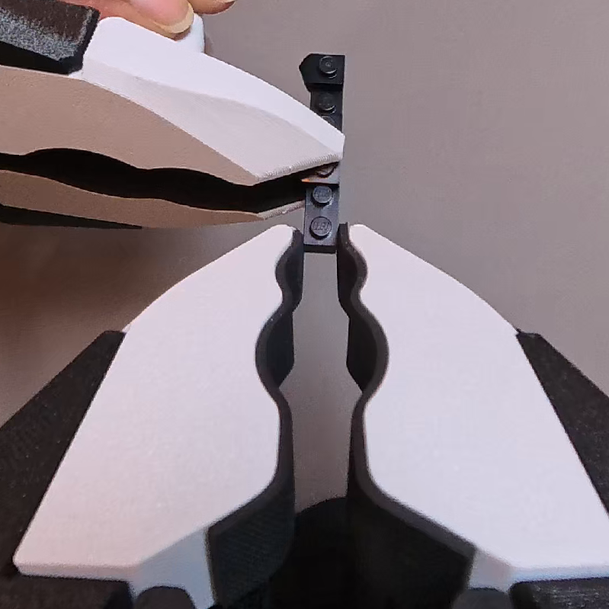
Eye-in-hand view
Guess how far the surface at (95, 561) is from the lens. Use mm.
66 mm.
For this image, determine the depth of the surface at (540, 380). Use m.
0.086 m.
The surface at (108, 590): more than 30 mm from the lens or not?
Yep.
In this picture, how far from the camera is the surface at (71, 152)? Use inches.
5.8 in.
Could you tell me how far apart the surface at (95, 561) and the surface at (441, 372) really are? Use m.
0.050 m.
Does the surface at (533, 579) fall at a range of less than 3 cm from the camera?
Nope.
